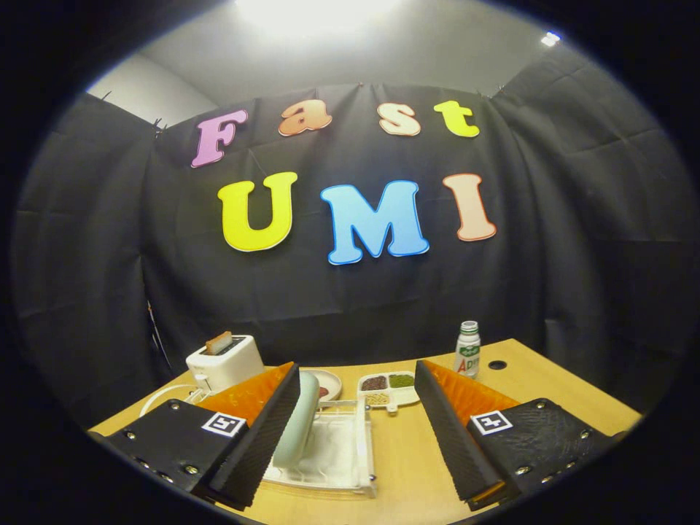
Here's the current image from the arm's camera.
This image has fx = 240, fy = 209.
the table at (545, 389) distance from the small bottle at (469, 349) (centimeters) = 24
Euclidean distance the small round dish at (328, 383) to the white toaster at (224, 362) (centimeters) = 28
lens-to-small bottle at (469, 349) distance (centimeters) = 41
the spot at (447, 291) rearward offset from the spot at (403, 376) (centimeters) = 27
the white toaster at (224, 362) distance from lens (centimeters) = 44
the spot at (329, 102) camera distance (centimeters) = 86
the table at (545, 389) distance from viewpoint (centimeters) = 31
